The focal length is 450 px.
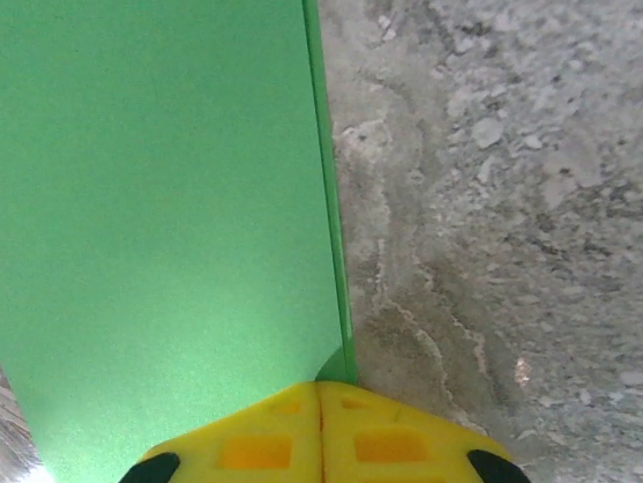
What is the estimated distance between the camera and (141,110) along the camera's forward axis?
0.08 meters

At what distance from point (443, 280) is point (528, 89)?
1.24 inches

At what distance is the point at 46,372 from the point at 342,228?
0.10 metres

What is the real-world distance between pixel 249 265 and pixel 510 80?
5.2cm

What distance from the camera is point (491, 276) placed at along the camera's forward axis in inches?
2.83

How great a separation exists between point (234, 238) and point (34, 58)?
0.161 ft

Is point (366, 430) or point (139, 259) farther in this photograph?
point (139, 259)

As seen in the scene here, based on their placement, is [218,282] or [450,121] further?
[218,282]

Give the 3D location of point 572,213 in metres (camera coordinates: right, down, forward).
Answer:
(0.036, -0.004, 0.064)

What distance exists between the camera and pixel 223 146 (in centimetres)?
7.6

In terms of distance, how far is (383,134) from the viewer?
2.68 inches

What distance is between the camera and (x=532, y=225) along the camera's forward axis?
0.07 m

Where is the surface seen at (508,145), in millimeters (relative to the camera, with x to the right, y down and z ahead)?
(26, -14, 63)

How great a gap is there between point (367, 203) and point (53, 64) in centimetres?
6.2

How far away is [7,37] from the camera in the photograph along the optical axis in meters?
0.08

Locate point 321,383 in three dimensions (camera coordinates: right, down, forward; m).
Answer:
(0.000, 0.028, 0.089)

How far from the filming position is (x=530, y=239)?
68 millimetres

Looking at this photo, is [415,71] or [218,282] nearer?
[415,71]

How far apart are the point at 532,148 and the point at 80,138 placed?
0.08m

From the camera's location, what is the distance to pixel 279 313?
0.09 m

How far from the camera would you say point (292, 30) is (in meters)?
0.07
